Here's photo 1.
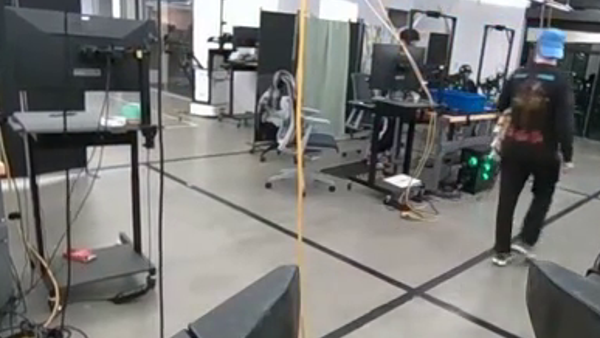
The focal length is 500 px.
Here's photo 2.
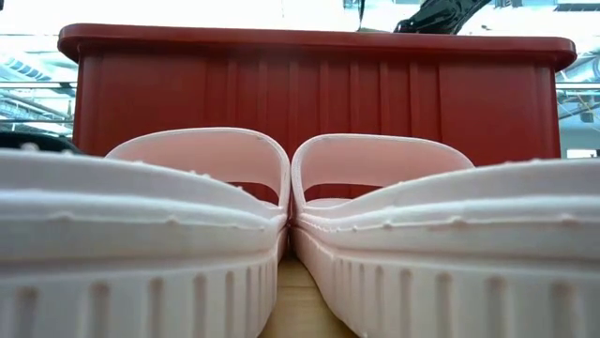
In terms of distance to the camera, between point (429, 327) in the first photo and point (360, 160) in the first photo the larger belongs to point (360, 160) in the first photo.
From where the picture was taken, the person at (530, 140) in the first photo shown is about 10 feet away.
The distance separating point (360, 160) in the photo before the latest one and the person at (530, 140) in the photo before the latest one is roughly 8 feet.
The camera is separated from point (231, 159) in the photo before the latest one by 18 feet.
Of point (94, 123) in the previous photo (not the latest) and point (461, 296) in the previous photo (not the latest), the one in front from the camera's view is point (94, 123) in the previous photo (not the latest).
